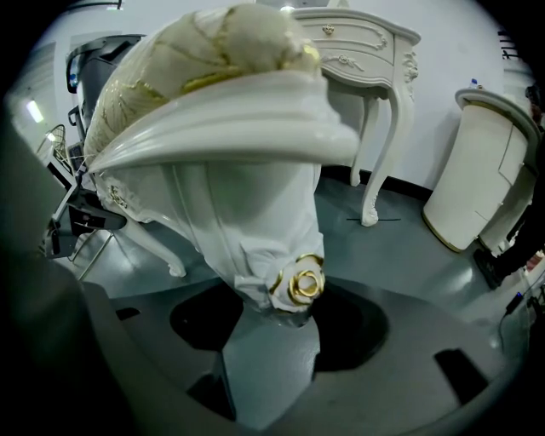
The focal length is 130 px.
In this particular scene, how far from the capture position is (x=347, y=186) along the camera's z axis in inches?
27.31

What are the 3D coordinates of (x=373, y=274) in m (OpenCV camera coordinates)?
(0.336, 0.203, 0.353)

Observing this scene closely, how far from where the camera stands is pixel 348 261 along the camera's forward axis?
15.41 inches

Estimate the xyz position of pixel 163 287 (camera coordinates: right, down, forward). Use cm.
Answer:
(-40.3, 26.1, 34.1)

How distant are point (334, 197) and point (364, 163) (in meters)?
0.37

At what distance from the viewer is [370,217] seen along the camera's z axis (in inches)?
18.54

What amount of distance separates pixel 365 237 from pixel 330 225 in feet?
0.50

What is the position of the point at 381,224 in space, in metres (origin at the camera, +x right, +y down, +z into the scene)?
(0.482, 0.042, 0.487)

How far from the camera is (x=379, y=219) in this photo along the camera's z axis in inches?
20.22

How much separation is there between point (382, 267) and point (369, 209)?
0.23m

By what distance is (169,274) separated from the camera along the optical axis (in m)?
0.37

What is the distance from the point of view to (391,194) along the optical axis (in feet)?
2.19

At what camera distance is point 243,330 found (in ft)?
0.90

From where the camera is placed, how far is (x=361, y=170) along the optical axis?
73.2 cm

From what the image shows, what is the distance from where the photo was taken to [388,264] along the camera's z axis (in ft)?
1.21
